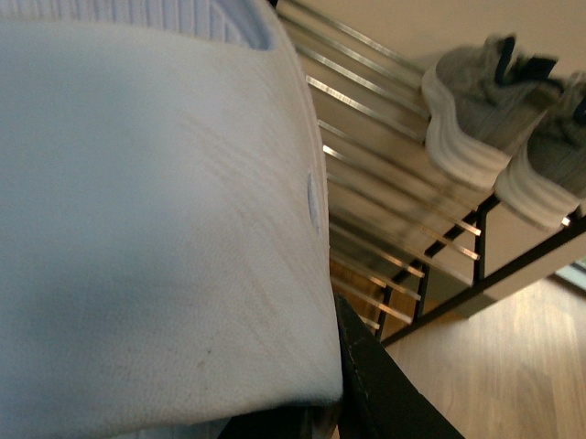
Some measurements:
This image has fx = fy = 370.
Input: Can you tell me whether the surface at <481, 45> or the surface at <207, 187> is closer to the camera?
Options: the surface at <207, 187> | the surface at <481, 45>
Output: the surface at <207, 187>
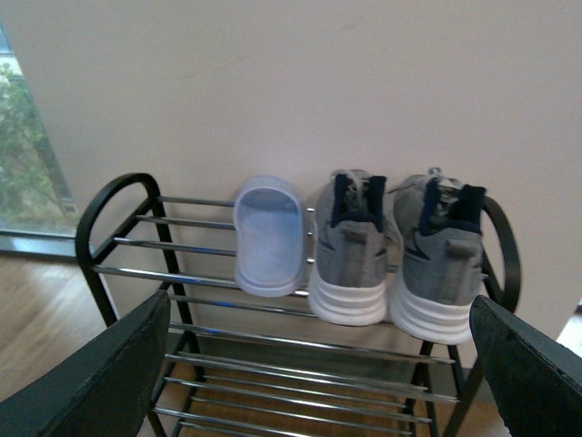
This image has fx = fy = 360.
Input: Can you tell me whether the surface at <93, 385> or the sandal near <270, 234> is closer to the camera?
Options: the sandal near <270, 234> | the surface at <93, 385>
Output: the surface at <93, 385>
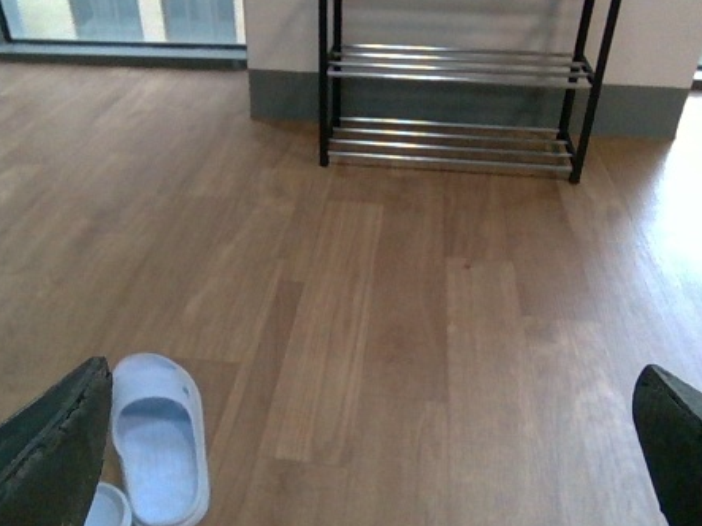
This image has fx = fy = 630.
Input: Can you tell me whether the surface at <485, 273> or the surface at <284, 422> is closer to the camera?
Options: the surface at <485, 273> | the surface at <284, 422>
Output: the surface at <284, 422>
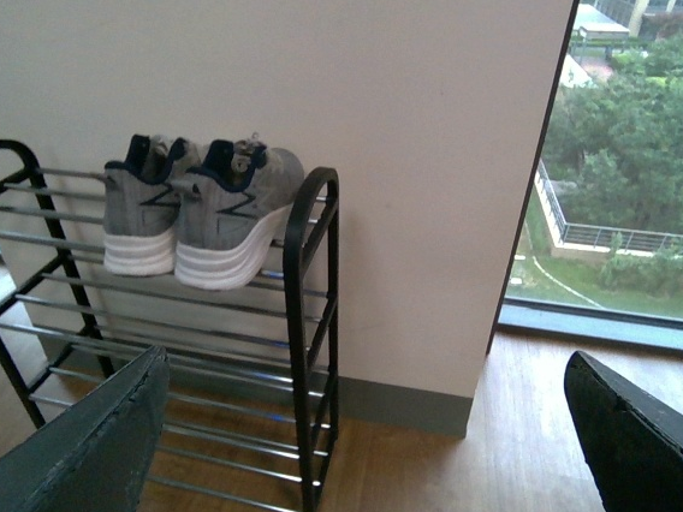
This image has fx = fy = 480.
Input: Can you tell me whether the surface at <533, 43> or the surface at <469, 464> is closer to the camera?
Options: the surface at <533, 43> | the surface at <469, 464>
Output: the surface at <533, 43>
